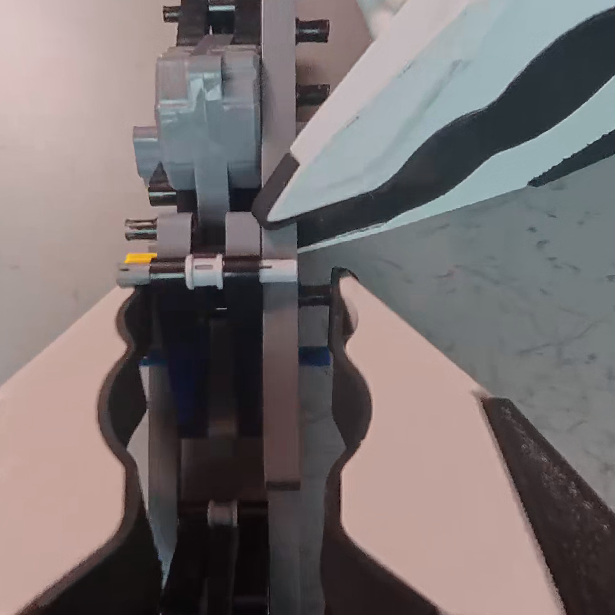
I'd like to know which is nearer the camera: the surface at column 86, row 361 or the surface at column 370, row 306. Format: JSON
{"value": "surface at column 86, row 361"}

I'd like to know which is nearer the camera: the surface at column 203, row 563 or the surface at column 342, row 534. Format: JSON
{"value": "surface at column 342, row 534"}

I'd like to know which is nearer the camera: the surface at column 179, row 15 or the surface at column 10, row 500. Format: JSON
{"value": "surface at column 10, row 500"}

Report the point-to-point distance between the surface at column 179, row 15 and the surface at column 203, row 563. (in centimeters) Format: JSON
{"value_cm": 13.8}

